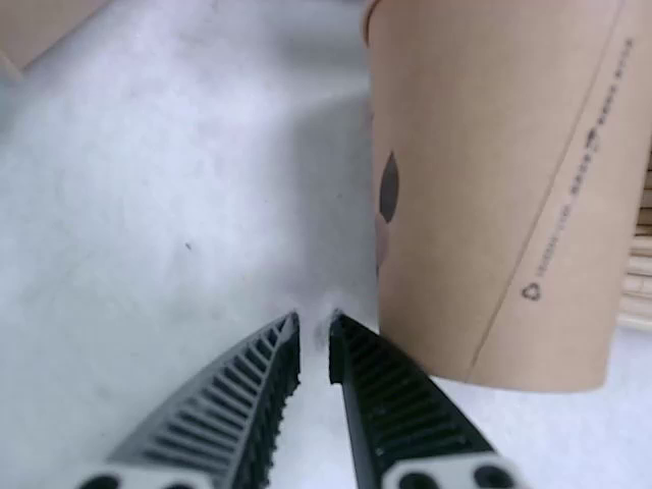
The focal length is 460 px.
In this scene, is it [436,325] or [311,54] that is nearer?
[436,325]

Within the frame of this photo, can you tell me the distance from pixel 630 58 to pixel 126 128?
12.3cm

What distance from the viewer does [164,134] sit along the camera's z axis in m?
0.136

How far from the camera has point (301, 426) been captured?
5.23 inches

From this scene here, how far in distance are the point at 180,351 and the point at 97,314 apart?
26 mm

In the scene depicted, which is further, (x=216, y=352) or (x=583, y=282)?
(x=216, y=352)

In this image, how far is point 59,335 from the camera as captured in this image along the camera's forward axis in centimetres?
13.1

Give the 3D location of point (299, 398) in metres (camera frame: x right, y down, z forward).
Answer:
(-0.005, 0.046, 0.133)

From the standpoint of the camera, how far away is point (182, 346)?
0.133 m

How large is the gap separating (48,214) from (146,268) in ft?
0.104

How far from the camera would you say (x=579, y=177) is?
87mm

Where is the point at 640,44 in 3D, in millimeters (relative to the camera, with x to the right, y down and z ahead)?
(59, -35, 84)

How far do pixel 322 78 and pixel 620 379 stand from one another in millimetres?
126

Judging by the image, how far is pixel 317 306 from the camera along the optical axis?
13.5 cm

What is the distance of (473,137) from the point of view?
9.1 centimetres

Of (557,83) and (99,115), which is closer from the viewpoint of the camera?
(557,83)

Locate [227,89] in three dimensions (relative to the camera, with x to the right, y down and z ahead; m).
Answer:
(-0.026, -0.045, 0.139)

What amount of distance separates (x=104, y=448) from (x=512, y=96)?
136mm

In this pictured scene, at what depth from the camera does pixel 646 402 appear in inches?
5.37

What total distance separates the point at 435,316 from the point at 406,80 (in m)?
0.051

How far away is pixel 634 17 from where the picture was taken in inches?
3.24
